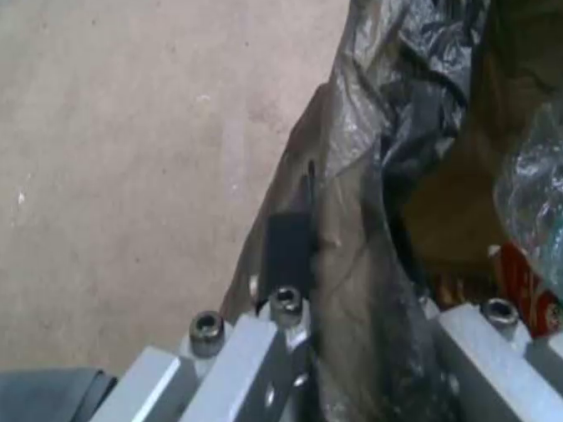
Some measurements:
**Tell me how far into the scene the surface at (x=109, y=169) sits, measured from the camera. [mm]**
I'd estimate 805 mm.

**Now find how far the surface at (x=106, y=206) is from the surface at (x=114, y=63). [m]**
That's roughly 0.368 m.

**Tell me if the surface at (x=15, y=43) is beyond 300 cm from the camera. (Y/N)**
N

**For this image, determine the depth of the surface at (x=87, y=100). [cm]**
Roughly 92.7 cm.

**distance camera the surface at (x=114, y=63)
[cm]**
Roughly 99.6 cm.

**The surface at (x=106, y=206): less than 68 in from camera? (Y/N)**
Y

